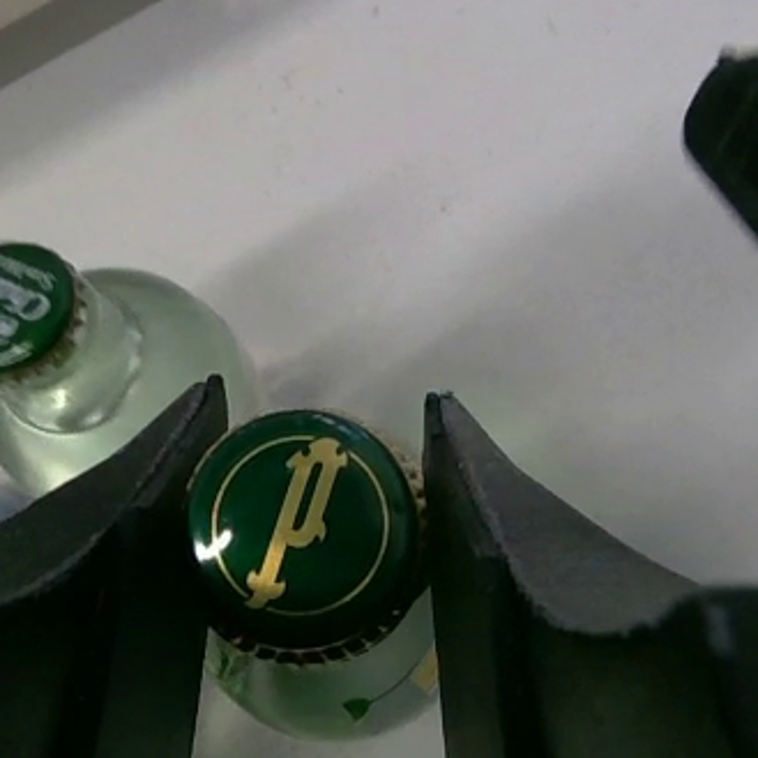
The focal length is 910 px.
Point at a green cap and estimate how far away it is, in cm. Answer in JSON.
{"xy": [305, 505], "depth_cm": 10.8}
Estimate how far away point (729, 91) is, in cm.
10.5
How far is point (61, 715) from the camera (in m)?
0.066
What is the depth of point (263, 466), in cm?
11.0
